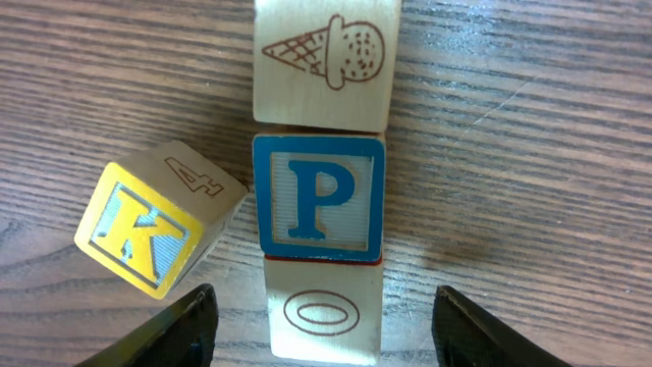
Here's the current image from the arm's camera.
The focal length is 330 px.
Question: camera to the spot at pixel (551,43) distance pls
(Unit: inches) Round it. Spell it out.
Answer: Three inches.

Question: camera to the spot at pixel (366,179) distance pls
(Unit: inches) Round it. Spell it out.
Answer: Three inches.

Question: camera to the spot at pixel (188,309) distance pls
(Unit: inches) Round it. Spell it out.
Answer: Three inches.

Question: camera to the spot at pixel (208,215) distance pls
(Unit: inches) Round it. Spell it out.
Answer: Three inches.

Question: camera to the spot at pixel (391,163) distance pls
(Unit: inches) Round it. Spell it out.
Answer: Four inches.

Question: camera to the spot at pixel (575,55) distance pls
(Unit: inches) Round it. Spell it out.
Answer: Three inches.

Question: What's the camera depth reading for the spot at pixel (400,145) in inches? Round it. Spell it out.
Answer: Four inches.

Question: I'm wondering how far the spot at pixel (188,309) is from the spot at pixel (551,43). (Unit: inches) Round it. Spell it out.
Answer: Four inches.

